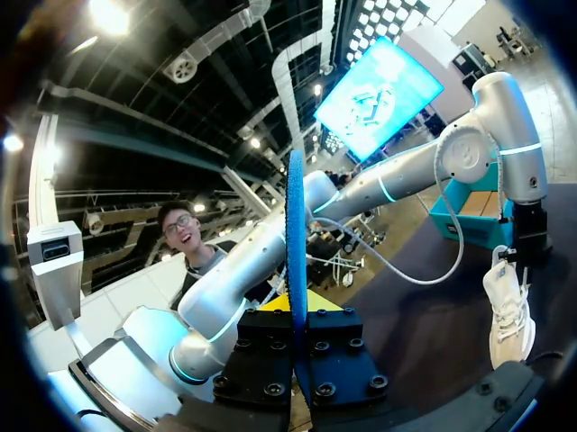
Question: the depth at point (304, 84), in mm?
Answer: 5107 millimetres

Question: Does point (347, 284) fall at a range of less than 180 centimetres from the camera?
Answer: no

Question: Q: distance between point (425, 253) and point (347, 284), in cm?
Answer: 205.0 centimetres

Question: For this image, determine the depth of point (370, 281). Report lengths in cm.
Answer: 89.9 centimetres

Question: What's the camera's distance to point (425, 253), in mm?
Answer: 688 millimetres

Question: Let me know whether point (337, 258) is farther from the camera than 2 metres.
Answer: yes

